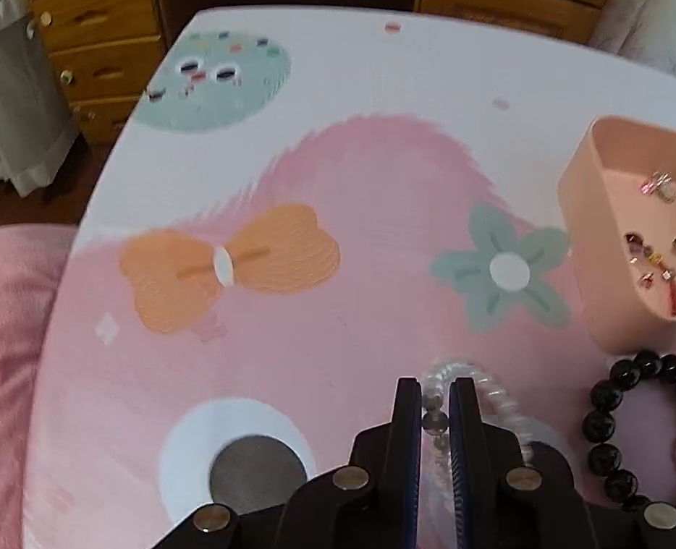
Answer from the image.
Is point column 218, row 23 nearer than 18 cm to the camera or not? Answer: nope
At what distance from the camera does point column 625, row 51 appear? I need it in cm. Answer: Its depth is about 56.0 cm.
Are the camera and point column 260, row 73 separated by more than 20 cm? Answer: yep
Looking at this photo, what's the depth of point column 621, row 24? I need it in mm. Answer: Point column 621, row 24 sits about 568 mm away.
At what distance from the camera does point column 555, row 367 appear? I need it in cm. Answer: It's about 18.2 cm away.
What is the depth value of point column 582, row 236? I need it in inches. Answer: About 7.9 in from the camera.
